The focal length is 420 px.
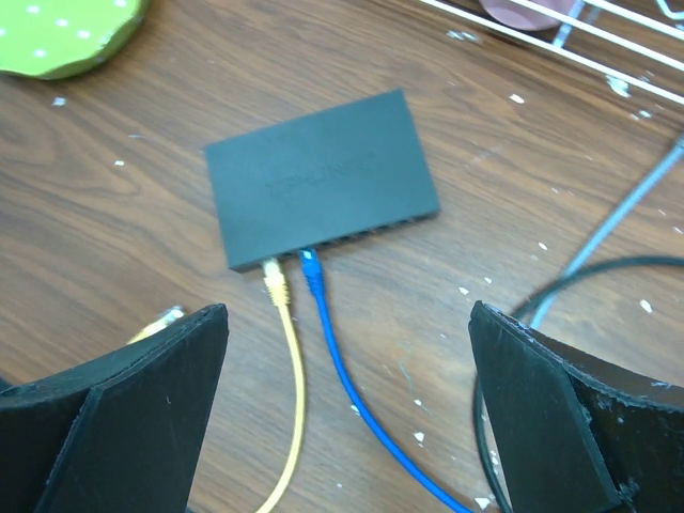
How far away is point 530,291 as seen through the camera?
0.997 feet

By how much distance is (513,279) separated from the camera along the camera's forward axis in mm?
307

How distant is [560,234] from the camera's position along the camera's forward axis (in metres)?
0.309

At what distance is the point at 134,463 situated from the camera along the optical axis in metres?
0.086

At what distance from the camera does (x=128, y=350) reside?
0.100m

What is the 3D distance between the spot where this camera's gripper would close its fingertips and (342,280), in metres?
0.169

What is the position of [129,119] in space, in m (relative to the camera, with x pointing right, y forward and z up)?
(-0.191, 0.360, 0.124)

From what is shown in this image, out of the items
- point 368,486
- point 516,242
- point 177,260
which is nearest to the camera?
point 368,486

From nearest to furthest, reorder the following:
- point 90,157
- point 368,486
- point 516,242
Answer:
1. point 368,486
2. point 516,242
3. point 90,157

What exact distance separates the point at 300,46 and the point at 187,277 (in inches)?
8.50

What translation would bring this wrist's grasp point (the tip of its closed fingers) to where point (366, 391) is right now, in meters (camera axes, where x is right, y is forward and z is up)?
(0.013, 0.153, -0.075)

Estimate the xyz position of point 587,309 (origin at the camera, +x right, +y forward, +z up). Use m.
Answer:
(0.169, 0.298, -0.033)

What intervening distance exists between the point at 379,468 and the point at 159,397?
0.768 feet

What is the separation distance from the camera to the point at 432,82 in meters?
0.340

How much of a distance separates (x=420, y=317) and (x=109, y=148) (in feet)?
0.974

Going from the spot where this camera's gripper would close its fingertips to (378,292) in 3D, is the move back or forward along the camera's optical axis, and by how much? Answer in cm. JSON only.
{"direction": "forward", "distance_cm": 16.5}

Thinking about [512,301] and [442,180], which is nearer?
[512,301]

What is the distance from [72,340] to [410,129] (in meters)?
0.310

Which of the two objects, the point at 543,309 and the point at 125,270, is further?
the point at 125,270

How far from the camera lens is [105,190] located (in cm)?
35.1

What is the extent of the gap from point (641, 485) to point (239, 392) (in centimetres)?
28.4

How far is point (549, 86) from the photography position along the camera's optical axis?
33.0cm

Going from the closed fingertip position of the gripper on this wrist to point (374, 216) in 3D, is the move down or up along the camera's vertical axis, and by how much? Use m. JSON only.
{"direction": "up", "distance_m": 0.051}

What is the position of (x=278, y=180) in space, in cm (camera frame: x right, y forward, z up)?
(-5.3, 31.1, 6.1)

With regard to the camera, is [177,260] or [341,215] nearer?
[341,215]

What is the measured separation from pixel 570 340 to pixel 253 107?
30.5 cm

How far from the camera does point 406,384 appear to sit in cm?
30.1
